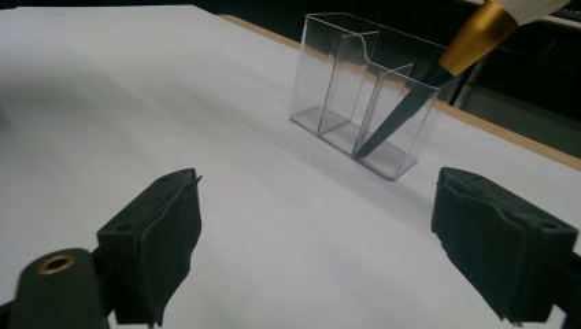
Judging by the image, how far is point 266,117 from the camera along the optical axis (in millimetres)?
312

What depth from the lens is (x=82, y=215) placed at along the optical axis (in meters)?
0.179

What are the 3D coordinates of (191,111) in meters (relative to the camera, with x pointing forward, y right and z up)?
(0.295, -0.098, 0.052)

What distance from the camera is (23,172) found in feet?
0.649

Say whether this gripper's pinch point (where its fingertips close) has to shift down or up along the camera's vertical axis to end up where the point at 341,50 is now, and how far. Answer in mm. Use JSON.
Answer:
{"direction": "up", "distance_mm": 98}

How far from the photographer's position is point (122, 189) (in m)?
0.200

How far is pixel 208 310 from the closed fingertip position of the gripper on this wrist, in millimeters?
90

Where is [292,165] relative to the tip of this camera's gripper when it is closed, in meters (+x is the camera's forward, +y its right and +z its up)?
(0.142, -0.007, 0.006)

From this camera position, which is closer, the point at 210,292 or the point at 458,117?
the point at 210,292

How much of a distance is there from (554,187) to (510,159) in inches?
1.84

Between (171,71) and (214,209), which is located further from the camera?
(171,71)

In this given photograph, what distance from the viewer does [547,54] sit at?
4.504 ft

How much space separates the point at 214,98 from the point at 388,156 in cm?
19.4

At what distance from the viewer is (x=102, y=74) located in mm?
324

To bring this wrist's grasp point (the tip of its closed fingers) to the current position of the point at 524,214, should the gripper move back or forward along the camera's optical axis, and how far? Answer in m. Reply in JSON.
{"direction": "back", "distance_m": 0.048}

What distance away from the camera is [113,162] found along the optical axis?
219 millimetres

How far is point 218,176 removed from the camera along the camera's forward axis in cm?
22.7

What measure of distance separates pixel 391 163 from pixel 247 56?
29.7 cm

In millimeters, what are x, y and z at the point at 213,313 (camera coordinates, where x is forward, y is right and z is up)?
(147, -38, -74)

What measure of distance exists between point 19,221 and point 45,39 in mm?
319

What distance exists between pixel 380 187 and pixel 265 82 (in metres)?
0.211

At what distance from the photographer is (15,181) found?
191mm

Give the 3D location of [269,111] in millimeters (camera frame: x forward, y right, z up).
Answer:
(323, -22, 57)

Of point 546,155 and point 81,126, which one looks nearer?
point 81,126

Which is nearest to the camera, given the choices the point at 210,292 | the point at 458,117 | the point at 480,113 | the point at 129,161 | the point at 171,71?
the point at 210,292

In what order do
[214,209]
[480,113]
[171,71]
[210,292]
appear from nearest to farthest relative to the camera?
[210,292] → [214,209] → [171,71] → [480,113]

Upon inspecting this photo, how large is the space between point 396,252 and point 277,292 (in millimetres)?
85
